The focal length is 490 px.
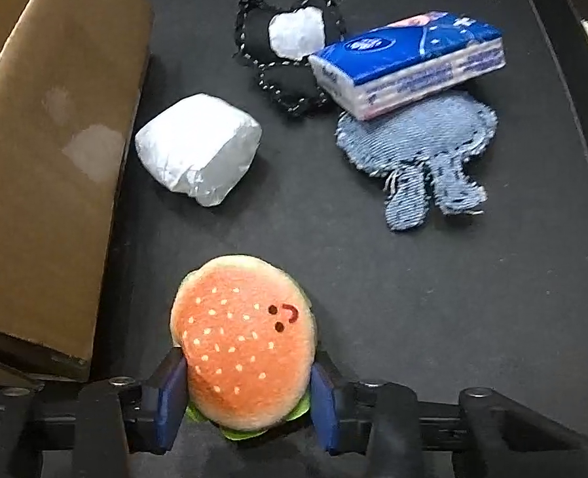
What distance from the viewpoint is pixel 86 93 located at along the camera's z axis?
179mm

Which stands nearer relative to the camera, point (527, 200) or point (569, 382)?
point (569, 382)

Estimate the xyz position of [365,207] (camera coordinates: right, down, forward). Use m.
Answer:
(0.029, -0.013, 0.196)

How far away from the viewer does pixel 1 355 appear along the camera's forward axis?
139mm

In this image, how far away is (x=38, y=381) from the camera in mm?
164

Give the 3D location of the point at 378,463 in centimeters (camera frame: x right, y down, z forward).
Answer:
(1.3, 3.4, 6.7)

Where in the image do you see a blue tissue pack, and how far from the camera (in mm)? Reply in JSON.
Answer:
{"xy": [410, 63], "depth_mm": 176}

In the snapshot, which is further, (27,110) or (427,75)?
(427,75)

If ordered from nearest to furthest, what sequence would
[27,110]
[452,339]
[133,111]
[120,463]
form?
1. [120,463]
2. [27,110]
3. [452,339]
4. [133,111]

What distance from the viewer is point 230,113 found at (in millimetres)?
195

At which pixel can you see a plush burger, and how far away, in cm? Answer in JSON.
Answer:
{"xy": [243, 341], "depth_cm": 12.6}

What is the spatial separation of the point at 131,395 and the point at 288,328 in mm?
48

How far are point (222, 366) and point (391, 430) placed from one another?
58 millimetres

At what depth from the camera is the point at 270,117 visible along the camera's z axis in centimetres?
22.6

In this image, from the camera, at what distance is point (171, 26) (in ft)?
0.90

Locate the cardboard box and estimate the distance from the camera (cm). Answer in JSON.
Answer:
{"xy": [26, 177], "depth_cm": 14.2}

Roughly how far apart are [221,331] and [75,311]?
67 mm

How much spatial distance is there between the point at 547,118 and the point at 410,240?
91mm

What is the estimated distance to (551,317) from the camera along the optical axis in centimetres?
16.2

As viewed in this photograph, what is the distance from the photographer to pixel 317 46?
0.728 ft

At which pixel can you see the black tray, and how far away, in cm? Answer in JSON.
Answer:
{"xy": [564, 270], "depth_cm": 16.8}
